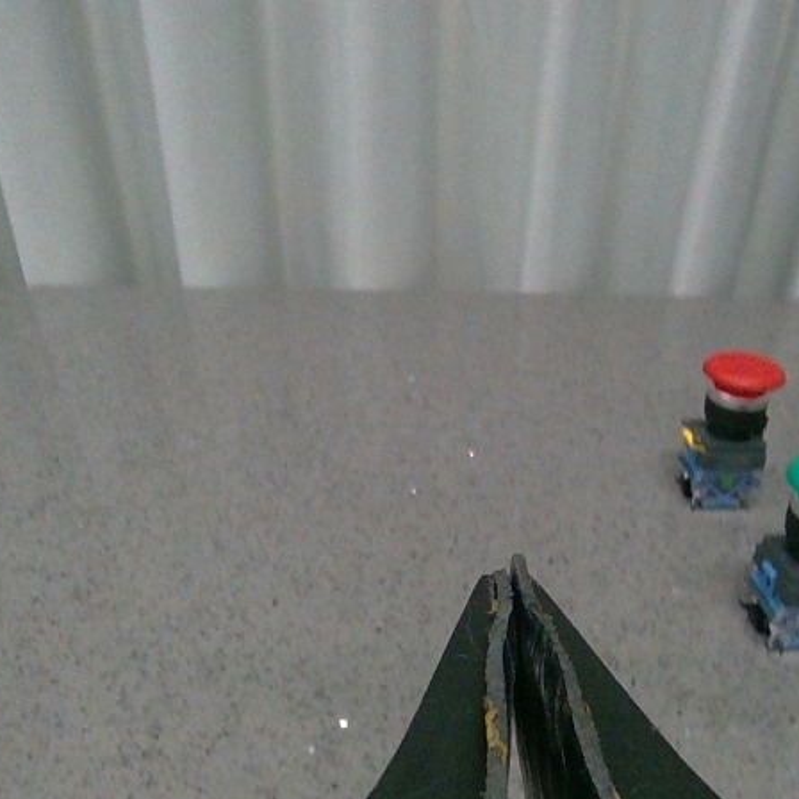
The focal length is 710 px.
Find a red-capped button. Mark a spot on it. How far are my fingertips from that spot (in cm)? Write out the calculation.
Where the fingertips would meet: at (491, 588), depth ~ 10.2 cm
Red-capped button: at (741, 373), depth ~ 33.4 cm
Forward = object depth - fingertip depth = 33.4 - 10.2 = 23.2 cm
Right of the fingertips ~ 13.8 cm
Down from the fingertips ~ -5.2 cm
Straight-line distance = sqrt(forward**2 + right**2 + down**2) = sqrt(23.2**2 + 13.8**2 + (-5.2)**2) = 27.5 cm
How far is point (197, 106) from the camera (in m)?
0.593
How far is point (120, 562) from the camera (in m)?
0.330
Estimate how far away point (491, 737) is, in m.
0.068
